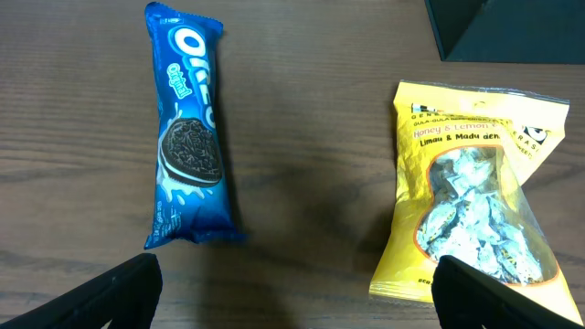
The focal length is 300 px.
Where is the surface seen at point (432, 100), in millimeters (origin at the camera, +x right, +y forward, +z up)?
(103, 220, 47)

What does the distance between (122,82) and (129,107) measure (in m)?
0.026

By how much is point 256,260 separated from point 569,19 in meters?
0.293

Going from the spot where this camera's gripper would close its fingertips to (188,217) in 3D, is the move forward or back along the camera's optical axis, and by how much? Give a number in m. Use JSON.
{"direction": "forward", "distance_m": 0.066}

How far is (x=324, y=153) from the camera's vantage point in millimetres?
224

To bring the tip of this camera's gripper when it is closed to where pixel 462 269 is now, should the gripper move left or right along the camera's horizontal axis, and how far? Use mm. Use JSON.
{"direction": "right", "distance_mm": 47}

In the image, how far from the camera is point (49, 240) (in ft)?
0.625

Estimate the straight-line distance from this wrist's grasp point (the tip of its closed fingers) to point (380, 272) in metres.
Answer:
0.094

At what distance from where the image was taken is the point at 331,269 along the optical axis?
0.192 m

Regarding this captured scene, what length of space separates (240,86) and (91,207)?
0.140 m

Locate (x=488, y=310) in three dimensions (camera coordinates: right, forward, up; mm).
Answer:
(45, 68, -34)

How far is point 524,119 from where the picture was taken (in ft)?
0.660

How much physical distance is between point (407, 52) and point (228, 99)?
16.4 centimetres

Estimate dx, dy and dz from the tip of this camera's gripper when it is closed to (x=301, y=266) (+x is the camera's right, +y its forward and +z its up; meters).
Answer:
(0.005, 0.097, -0.032)

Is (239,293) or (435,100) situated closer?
(239,293)

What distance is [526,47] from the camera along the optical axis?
9.86 inches

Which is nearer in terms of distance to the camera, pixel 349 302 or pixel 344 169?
pixel 349 302

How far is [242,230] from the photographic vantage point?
19.9 centimetres

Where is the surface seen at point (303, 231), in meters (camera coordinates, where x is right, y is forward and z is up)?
(0.006, 0.200, -0.045)

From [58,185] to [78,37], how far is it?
0.453 feet

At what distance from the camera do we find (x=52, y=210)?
19.8 centimetres

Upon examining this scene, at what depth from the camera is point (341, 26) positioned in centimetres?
27.5

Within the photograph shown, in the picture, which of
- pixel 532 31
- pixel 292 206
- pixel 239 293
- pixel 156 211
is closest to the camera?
pixel 156 211

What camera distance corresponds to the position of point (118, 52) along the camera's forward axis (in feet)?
0.827

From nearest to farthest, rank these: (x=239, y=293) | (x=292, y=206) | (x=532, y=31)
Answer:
(x=239, y=293)
(x=292, y=206)
(x=532, y=31)

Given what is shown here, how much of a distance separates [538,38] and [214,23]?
10.60 inches

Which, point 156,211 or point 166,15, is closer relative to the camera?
point 156,211
